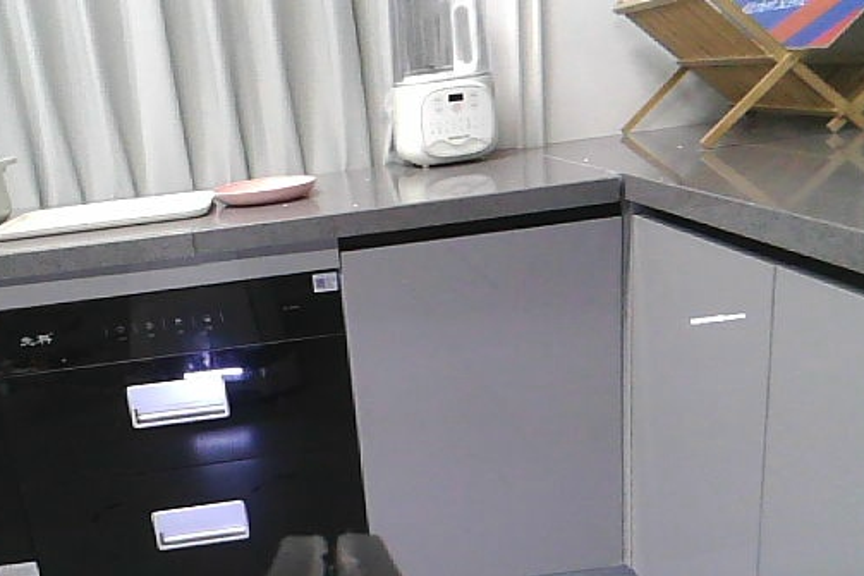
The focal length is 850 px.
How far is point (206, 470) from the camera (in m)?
1.49
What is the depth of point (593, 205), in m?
1.37
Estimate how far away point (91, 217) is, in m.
1.54
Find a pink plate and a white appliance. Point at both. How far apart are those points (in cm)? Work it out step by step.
Pink plate: at (285, 188), depth ≈ 150.3 cm
White appliance: at (442, 102), depth ≈ 170.1 cm
Gap across the image ≈ 37.0 cm
Depth gap = 170.1 - 150.3 = 19.8 cm
Distance = sqrt(gap across the image^2 + depth gap^2) = sqrt(37.0^2 + 19.8^2) = 42.0 cm
